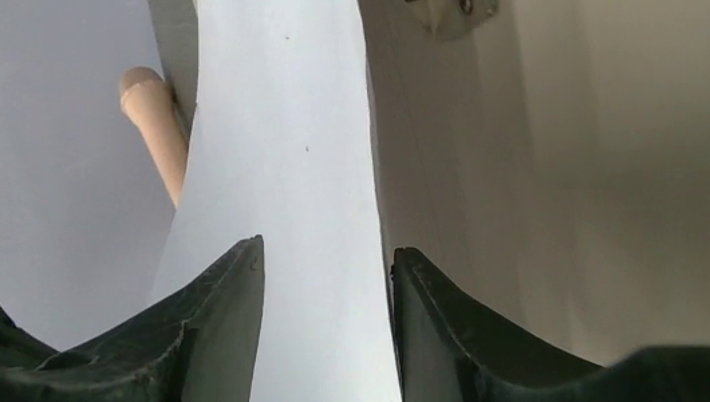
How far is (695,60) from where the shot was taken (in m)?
0.106

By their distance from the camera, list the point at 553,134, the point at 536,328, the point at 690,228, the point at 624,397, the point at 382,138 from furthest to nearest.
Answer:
the point at 382,138 > the point at 536,328 > the point at 553,134 > the point at 690,228 > the point at 624,397

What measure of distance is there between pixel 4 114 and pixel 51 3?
121mm

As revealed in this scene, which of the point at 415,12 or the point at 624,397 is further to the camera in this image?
the point at 415,12

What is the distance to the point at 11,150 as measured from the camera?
22.87 inches

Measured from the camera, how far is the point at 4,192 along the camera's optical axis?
0.588 m

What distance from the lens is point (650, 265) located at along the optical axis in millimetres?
127

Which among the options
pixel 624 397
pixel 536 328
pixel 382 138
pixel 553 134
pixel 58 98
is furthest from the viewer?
pixel 58 98

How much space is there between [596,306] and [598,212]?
0.97 inches

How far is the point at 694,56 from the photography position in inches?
4.19

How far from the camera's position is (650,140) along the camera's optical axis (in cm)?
11.9

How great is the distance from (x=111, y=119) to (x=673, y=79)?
605 millimetres

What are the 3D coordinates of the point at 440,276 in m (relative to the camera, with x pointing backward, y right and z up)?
(-0.118, 0.017, -0.015)

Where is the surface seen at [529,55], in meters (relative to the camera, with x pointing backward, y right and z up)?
(-0.141, 0.042, 0.035)

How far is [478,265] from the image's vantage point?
0.601 ft

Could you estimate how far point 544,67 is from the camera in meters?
0.139

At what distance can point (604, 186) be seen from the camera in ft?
0.433

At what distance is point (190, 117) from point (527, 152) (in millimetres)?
413

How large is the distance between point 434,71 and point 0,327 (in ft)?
0.732

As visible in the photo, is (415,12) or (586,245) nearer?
(586,245)

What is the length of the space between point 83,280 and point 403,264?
621mm

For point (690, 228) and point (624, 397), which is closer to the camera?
point (624, 397)

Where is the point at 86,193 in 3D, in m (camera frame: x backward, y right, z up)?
(-0.627, -0.297, 0.008)
